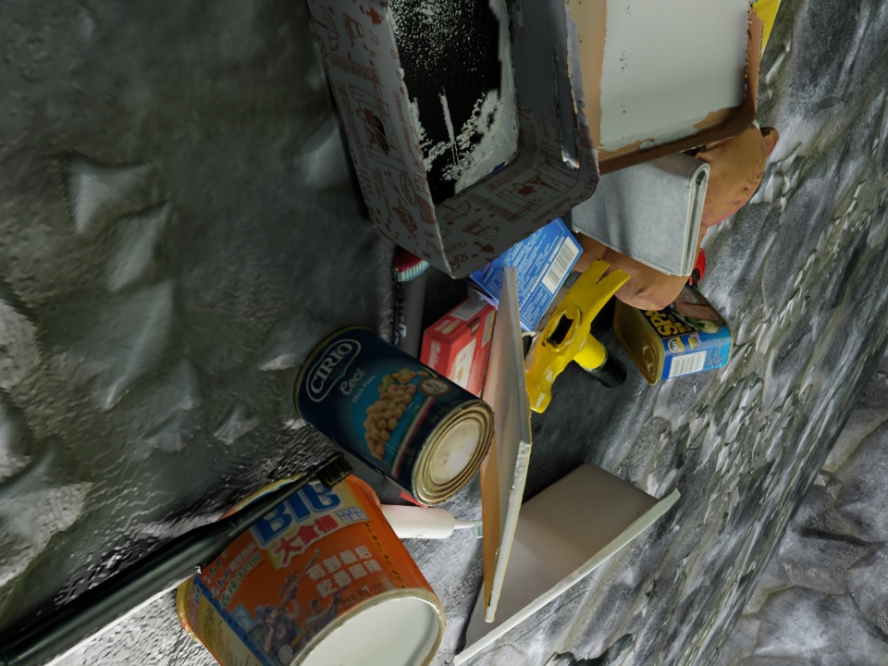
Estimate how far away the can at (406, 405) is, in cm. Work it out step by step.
Opposite edges: (304, 360), (478, 469)
True size across the line of sight ≈ 13.2 cm
Size in pixels = sqrt((478 - 304)^2 + (469 - 360)^2) = 205 px
Focal length ≈ 850 px
Distance = focal length * true size / size in pixels = 850 * 13.2 / 205 = 54.7 cm
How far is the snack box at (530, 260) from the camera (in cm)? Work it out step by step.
Opposite edges: (467, 281), (567, 215)
True size across the line of sight ≈ 9.1 cm
Size in pixels = sqrt((567 - 467)^2 + (281 - 215)^2) = 120 px
Distance = focal length * true size / size in pixels = 850 * 9.1 / 120 = 64.5 cm
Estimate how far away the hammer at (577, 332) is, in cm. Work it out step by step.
Opposite edges: (627, 273), (532, 410)
True size across the line of sight ≈ 14.9 cm
Size in pixels = sqrt((627 - 532)^2 + (410 - 273)^2) = 167 px
Distance = focal length * true size / size in pixels = 850 * 14.9 / 167 = 75.8 cm
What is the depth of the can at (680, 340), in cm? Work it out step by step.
Opposite edges: (621, 344), (725, 319)
True size across the line of sight ≈ 10.7 cm
Size in pixels = sqrt((725 - 621)^2 + (344 - 319)^2) = 107 px
Distance = focal length * true size / size in pixels = 850 * 10.7 / 107 = 85.0 cm
